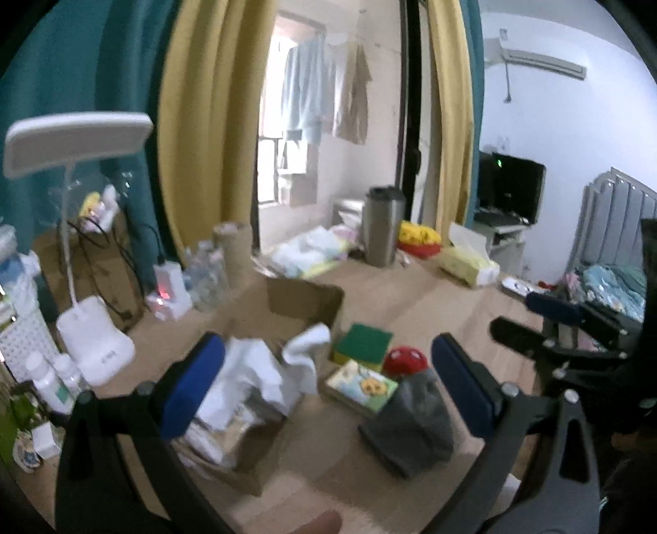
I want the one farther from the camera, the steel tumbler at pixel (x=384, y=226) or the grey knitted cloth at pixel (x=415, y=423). steel tumbler
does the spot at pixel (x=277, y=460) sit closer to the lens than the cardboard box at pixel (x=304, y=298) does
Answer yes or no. Yes.
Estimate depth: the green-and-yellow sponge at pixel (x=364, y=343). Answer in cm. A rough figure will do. 30
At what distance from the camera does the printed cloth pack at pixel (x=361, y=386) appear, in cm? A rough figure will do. 24
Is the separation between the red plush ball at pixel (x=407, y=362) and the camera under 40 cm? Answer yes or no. Yes.
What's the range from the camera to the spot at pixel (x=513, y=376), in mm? 250
